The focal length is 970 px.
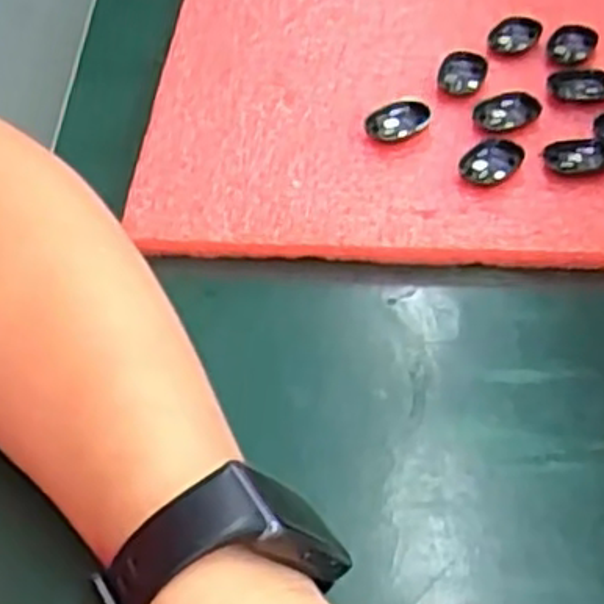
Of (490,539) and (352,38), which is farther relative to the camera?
(352,38)

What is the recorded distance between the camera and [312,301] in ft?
1.14

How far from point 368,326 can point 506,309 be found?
1.96 inches

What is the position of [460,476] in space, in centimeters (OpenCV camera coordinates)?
(5.0, 5.4, 29.9)

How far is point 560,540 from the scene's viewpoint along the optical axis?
11.06 inches

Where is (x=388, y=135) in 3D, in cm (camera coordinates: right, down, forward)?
(3.5, -6.7, 39.4)

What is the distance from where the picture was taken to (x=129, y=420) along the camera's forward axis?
24.6cm

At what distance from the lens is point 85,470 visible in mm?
248

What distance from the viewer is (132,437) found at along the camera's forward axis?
0.794 ft

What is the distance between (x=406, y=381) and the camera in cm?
32.5

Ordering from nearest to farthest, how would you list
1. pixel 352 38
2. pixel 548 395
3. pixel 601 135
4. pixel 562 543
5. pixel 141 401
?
1. pixel 141 401
2. pixel 562 543
3. pixel 548 395
4. pixel 601 135
5. pixel 352 38

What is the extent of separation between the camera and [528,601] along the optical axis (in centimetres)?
26.8

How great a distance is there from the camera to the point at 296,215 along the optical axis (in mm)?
366

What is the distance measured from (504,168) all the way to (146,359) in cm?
17.8

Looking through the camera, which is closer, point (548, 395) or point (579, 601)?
point (579, 601)

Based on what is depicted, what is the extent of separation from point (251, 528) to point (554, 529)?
0.359 feet

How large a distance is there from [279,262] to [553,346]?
102mm

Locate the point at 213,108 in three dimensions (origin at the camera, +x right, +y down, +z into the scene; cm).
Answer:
(-3.7, -8.0, 41.4)

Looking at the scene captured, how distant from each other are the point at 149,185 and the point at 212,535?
0.620ft

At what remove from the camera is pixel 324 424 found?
31.6cm

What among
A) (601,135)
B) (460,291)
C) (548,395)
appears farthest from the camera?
(601,135)

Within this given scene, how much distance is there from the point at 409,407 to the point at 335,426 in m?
0.03

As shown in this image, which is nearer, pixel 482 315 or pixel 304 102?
pixel 482 315
